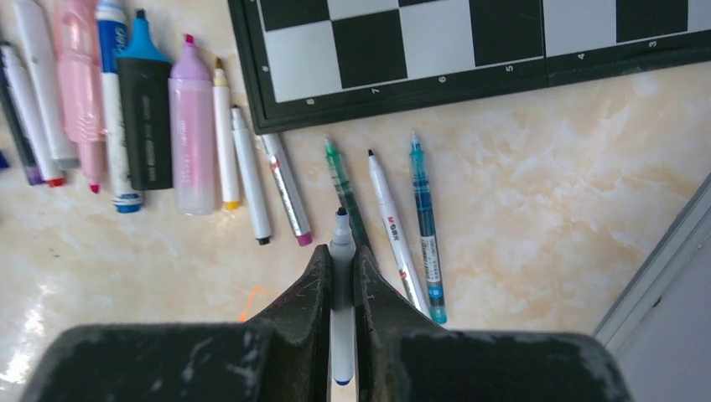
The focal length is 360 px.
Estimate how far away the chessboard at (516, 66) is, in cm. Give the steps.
Real size ≈ 22.3 cm
Endpoints: (242, 66), (667, 66)
Size in the image = 667 - 242 = 425 px
Distance from the camera = focal length × real size / size in the image = 360 × 22.3 / 425 = 18.9 cm
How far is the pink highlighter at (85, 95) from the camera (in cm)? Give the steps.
Real size ≈ 2.3 cm
Endpoints: (61, 97), (100, 95)
Size in the image = √((100 - 61)² + (97 - 95)²) = 39 px
Distance from the camera = focal length × real size / size in the image = 360 × 2.3 / 39 = 21.2 cm
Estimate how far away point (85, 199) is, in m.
0.230
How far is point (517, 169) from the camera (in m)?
0.220
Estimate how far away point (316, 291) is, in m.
0.095
